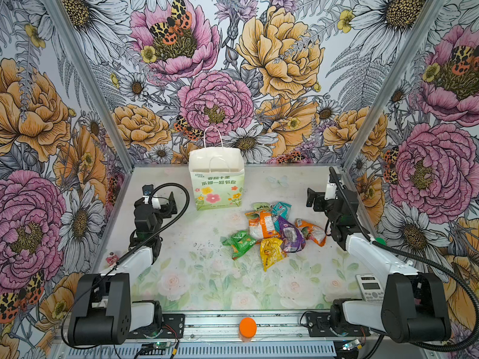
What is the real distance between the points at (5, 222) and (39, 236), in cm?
11.9
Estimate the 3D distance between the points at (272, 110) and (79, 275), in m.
1.033
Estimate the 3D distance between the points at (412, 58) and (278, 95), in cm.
48.5
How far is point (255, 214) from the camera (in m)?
0.962
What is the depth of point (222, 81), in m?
0.931
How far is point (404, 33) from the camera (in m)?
0.803
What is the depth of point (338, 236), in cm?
65.1
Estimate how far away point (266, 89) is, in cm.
96.2
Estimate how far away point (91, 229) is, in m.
0.934
